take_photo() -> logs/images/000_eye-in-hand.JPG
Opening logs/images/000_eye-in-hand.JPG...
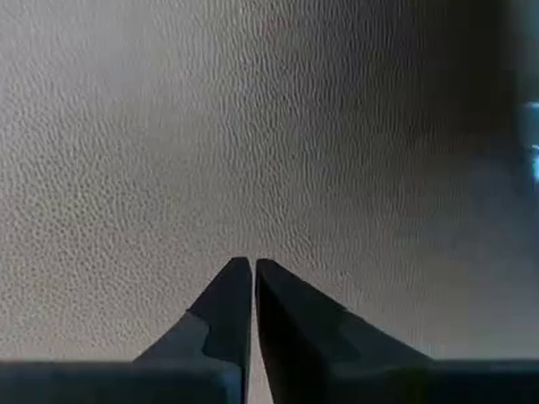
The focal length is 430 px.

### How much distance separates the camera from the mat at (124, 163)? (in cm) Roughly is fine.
12

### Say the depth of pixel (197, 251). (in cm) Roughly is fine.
13

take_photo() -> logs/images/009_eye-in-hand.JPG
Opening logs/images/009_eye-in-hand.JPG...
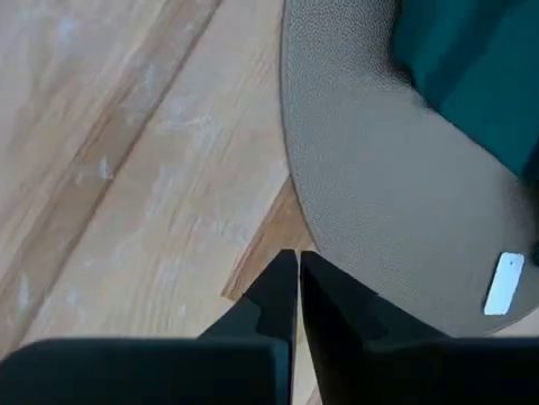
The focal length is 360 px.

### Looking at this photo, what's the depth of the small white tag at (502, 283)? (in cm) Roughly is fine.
29

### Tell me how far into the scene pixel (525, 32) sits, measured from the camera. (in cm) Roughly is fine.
23

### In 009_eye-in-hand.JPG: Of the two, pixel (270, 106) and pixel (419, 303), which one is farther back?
pixel (419, 303)

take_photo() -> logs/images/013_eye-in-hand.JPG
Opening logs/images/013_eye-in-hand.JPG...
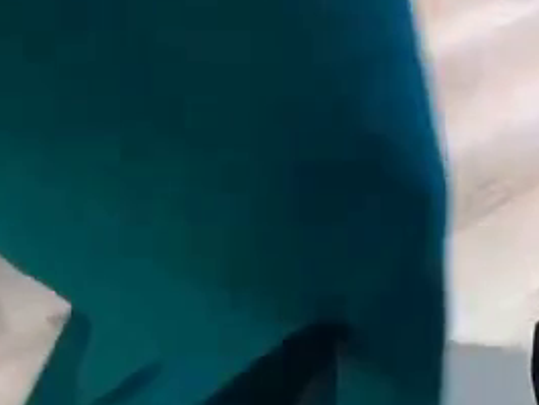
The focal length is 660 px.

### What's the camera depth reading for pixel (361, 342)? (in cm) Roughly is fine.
11

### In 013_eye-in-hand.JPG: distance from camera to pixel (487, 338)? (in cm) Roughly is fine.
30

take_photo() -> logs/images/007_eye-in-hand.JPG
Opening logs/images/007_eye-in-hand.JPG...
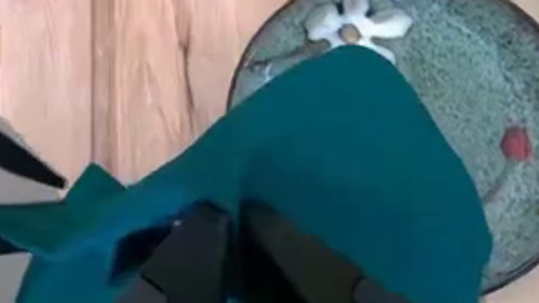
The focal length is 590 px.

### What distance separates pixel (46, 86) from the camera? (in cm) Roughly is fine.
40

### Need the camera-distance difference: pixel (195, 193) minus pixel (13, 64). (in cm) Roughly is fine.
-29

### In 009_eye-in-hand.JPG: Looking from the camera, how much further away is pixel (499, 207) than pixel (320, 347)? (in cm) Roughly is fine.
18

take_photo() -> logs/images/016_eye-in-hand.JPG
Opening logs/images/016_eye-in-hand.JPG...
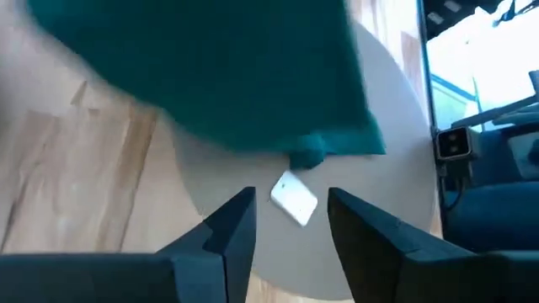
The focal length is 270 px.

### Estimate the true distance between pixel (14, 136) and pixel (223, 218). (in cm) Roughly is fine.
21

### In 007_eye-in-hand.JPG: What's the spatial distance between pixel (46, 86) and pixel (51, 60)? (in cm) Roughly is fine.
2

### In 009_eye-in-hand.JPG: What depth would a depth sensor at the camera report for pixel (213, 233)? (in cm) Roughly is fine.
18

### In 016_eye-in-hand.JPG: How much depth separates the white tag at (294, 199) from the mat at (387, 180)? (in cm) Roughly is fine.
7

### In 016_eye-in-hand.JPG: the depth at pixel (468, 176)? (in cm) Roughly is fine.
38

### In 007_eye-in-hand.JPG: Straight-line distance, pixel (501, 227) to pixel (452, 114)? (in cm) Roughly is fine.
7

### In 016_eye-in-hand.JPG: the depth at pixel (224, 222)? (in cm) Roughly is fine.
7

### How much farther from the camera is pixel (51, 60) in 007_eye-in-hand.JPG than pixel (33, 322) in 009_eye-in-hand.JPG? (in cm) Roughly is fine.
26

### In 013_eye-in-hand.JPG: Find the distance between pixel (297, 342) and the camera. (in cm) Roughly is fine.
9

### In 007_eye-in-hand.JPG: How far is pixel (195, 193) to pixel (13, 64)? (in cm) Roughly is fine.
35

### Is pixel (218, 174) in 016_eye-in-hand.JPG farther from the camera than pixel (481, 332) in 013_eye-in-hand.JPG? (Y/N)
N.

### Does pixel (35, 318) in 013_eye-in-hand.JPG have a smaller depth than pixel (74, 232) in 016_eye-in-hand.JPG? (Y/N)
N.

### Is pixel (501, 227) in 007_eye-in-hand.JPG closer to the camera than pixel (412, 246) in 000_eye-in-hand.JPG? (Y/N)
N.

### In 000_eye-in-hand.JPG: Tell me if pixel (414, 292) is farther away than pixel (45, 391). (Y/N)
Y.

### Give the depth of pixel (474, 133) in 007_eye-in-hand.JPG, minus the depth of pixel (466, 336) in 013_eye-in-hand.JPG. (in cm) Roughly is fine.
8

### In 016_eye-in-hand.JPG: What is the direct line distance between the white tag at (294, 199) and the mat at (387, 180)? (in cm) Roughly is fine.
15

